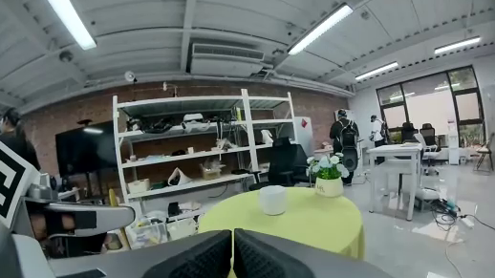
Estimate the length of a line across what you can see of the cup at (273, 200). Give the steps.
Physical size ≈ 10.0 cm
Edge pixels: (260, 200), (286, 200)
Apparent size = 286 - 260 = 26 px
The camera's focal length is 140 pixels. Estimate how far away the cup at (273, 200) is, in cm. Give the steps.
Depth = focal length · physical size / apparent size = 140 · 10.0 / 26 = 53.8 cm
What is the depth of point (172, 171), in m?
2.631
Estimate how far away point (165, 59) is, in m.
2.460
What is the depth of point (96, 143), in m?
1.863
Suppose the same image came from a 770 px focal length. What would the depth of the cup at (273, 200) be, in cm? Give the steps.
Depth = focal length · physical size / apparent size = 770 · 10.0 / 26 = 296.2 cm
